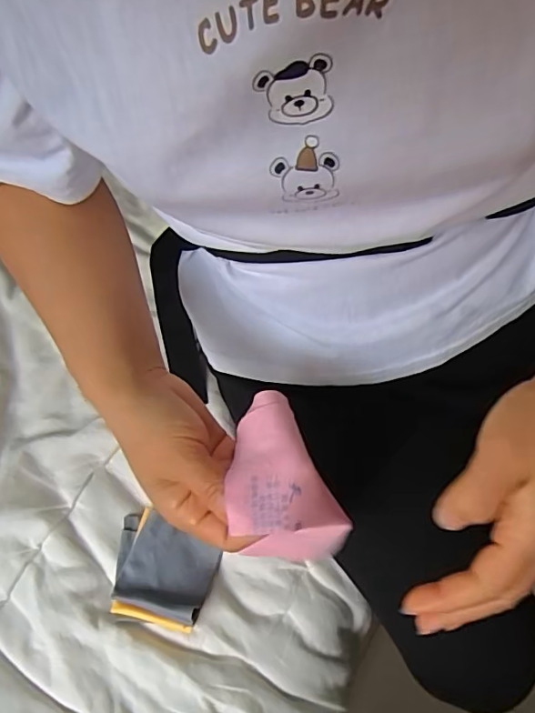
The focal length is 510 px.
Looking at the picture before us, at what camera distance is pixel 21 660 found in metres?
0.433

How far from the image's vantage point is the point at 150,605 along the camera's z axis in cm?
42.4

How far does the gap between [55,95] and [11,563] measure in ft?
1.359

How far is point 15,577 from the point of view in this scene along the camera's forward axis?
18.39 inches

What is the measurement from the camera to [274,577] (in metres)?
0.449

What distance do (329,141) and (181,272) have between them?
21.7 cm

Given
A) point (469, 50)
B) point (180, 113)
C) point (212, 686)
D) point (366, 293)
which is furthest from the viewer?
point (212, 686)

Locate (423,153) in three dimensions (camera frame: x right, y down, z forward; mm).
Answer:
(69, -89, 224)

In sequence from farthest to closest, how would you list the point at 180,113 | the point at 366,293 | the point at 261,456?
the point at 366,293
the point at 261,456
the point at 180,113

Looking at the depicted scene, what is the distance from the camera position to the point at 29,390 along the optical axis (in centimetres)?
54.9

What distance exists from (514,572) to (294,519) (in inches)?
4.02

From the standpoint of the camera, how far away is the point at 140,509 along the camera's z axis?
477mm

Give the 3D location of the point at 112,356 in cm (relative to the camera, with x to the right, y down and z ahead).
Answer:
(-9.3, 0.0, 30.6)

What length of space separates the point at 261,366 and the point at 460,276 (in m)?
0.157

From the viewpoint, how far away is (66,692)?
0.417m

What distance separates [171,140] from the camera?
0.749 ft

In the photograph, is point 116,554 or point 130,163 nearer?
point 130,163

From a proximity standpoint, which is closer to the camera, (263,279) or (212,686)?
(263,279)

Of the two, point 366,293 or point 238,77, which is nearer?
point 238,77

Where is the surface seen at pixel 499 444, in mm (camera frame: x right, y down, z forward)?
(104, 39, 227)

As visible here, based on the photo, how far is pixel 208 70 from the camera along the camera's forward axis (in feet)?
0.664

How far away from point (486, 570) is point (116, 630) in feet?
1.103

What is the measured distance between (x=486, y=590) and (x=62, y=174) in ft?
1.050
